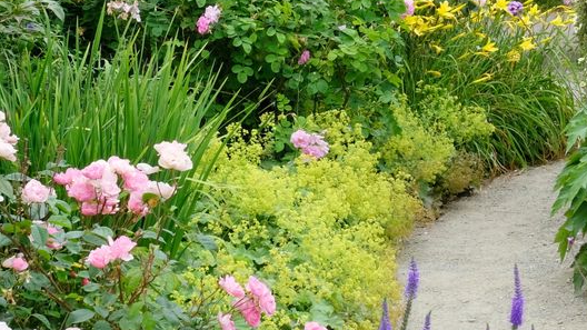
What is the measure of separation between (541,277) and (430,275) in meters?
0.45

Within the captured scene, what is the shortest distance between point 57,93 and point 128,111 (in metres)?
0.21

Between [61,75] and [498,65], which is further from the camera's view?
[498,65]

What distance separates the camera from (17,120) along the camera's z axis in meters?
3.86

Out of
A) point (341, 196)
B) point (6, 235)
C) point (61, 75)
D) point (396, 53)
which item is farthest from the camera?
point (396, 53)

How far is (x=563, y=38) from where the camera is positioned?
825 centimetres

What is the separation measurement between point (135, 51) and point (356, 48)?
3.14 feet

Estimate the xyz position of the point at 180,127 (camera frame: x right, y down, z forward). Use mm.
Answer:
(-361, -124, 4199)

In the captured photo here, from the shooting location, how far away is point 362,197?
509 cm

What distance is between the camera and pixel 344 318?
424cm

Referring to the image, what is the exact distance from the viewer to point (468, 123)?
21.3 feet

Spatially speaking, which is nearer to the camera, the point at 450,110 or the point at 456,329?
the point at 456,329

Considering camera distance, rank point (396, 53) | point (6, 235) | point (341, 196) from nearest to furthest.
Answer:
point (6, 235) → point (341, 196) → point (396, 53)

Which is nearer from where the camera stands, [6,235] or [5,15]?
[6,235]

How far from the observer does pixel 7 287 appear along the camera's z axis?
10.1ft

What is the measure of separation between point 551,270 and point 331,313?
1.35 meters

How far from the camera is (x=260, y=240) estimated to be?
14.9 feet

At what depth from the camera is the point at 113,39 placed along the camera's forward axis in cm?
576

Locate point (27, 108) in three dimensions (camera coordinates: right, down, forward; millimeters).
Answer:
(-794, -173, 3952)

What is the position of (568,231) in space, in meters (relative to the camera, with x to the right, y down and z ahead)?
(1.01, 0.25, 4.65)

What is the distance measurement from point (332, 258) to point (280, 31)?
59.9 inches

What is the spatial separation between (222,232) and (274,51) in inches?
48.8

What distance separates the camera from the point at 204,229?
179 inches
